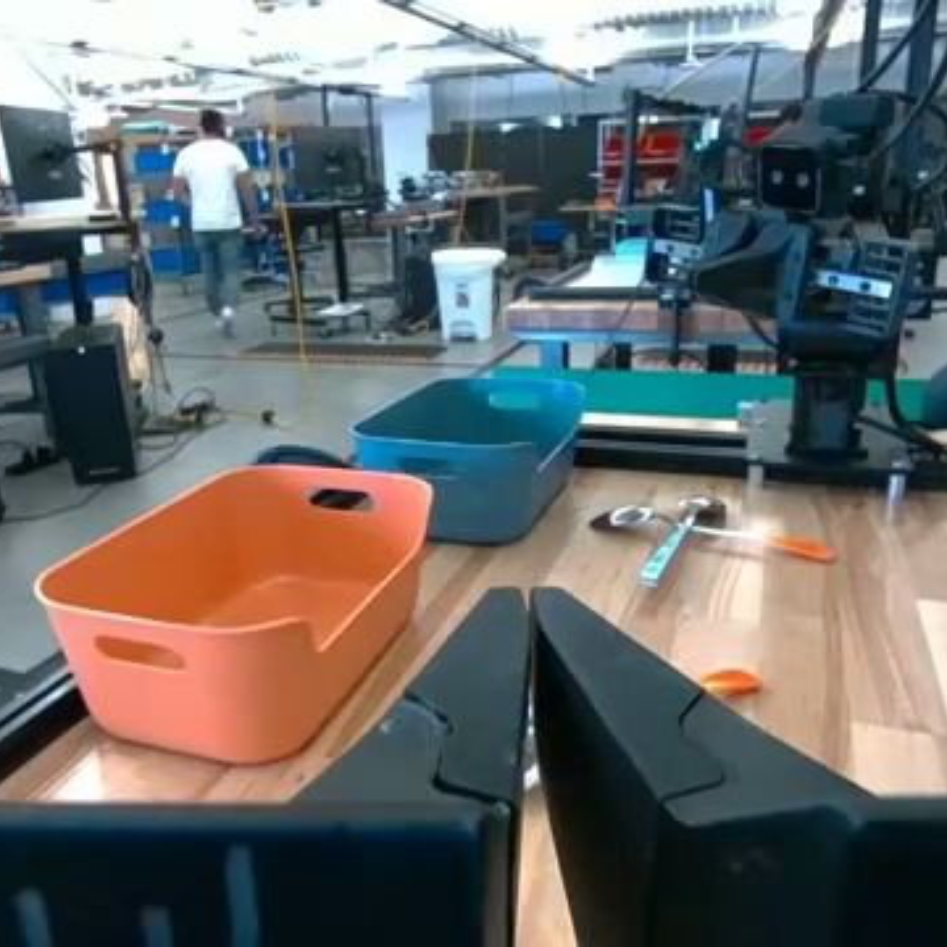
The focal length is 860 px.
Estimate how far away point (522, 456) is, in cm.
59.3
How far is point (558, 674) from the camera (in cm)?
8.5
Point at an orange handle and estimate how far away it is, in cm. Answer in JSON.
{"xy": [806, 548], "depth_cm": 58.0}
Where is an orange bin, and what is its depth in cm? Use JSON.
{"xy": [232, 606], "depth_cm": 53.0}
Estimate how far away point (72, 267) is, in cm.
378.8
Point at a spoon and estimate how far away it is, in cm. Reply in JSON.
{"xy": [624, 516], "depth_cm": 63.9}
